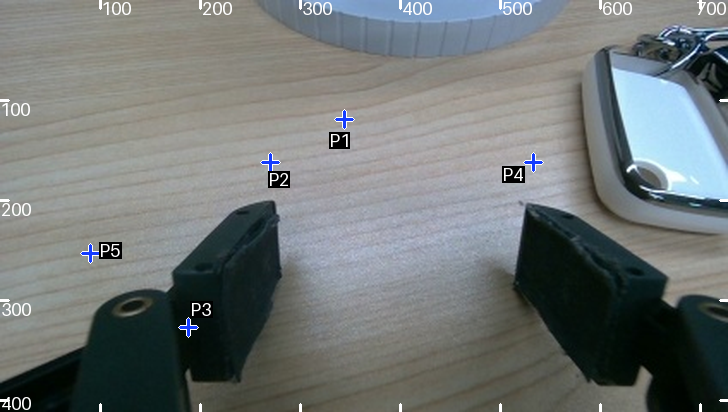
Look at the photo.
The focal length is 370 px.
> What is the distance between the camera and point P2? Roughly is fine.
It's roughly 125 mm from the lens.
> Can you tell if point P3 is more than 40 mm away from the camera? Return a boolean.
True
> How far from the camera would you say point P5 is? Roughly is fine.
Approximately 108 mm.
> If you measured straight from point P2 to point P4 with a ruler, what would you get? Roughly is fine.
Roughly 88 mm in a straight line.
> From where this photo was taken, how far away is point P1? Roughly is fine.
Roughly 135 mm from the viewpoint.
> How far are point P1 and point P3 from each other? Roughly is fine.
The distance is about 91 mm.
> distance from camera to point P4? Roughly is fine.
Depth: 126 mm.
